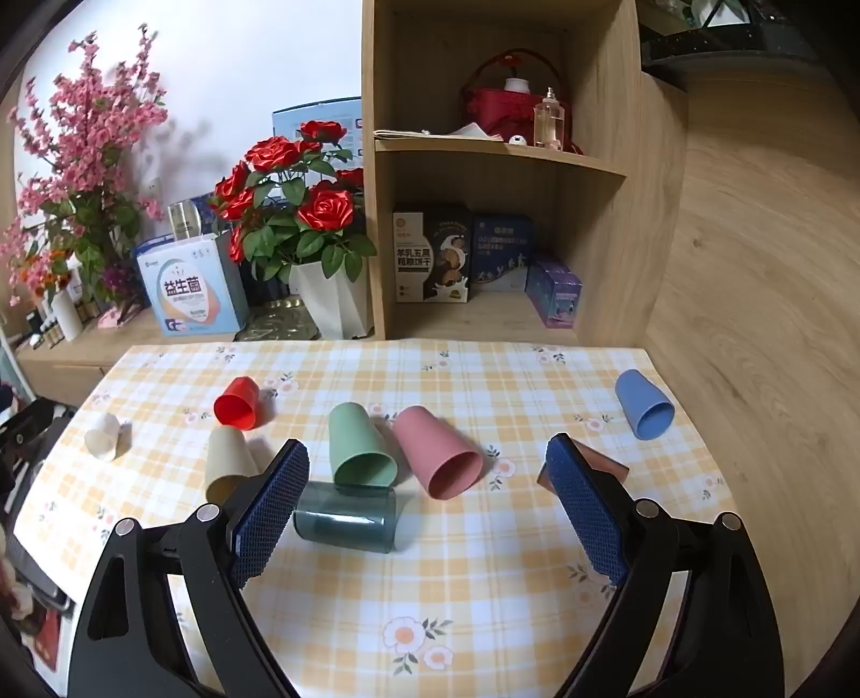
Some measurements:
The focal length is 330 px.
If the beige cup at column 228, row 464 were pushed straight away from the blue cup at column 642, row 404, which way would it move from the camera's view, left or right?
Left

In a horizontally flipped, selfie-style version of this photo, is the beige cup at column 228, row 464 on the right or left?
Right

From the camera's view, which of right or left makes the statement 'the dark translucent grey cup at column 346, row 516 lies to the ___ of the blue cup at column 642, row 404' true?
Left

